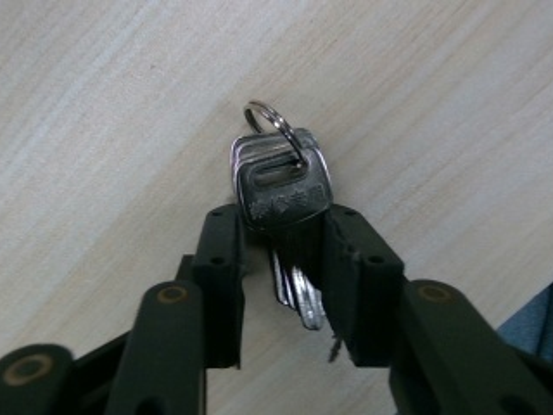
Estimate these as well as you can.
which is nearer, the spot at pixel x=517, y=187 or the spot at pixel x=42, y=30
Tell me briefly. Going with the spot at pixel x=42, y=30.
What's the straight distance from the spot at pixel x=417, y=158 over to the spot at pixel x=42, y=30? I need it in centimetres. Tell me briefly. Around 10.9 cm.
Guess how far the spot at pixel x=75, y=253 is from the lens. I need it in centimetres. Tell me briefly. Roughly 10.8 cm.
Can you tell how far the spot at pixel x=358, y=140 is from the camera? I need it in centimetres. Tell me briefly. Close to 10.9 cm.
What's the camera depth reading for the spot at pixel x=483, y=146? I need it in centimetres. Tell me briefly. Approximately 11.2 cm.
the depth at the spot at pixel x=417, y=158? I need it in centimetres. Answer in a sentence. Its depth is about 11.1 cm.
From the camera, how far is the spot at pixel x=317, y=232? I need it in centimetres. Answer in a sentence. The depth is 9.1 cm.
